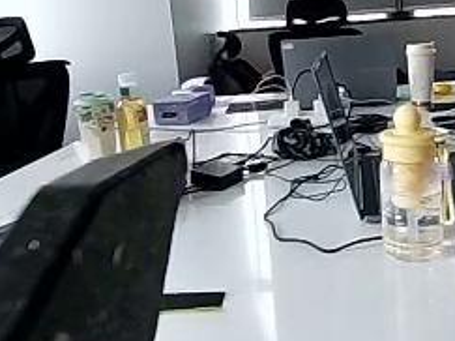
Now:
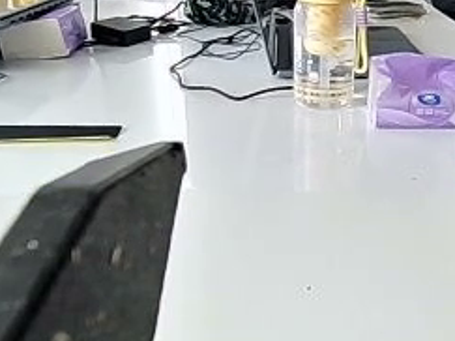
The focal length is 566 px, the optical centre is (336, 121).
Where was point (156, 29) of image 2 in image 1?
[247, 168]
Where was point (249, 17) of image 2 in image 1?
[332, 148]
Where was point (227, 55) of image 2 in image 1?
[315, 196]
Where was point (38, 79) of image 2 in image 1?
hidden
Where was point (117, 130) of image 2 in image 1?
[221, 296]
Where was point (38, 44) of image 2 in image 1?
hidden
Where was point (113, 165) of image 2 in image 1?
on the gripper
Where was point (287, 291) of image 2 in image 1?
out of view
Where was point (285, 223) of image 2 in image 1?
out of view
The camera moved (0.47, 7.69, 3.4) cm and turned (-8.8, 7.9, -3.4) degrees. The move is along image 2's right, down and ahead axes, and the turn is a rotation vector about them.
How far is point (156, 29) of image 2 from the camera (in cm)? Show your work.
Match in image 1: (247, 168)
Lens distortion: small
Without the rotation = (247, 168) rotated by (8.8, -7.9, 3.4) degrees = (165, 73)
Parallax in y = 73 - 29 = 44 px
Pixels from centre = 73 - 121 = -48 px
Depth = (focal length * move down - pixels from centre * move ahead) / parallax = (566 * 7.69 - (-48) * 3.4) / 44 = (4352.54 - (-163.2)) / 44 = 4515.74 / 44 = 102.6 cm
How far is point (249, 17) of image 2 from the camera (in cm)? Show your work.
Match in image 1: (332, 148)
Lens distortion: small
Without the rotation = (332, 148) rotated by (8.8, -7.9, 3.4) degrees = (254, 58)
Parallax in y = 58 - 17 = 41 px
Pixels from centre = 58 - 121 = -63 px
Depth = (focal length * move down - pixels from centre * move ahead) / parallax = (566 * 7.69 - (-63) * 3.4) / 41 = (4352.54 - (-214.2)) / 41 = 4566.74 / 41 = 111.4 cm
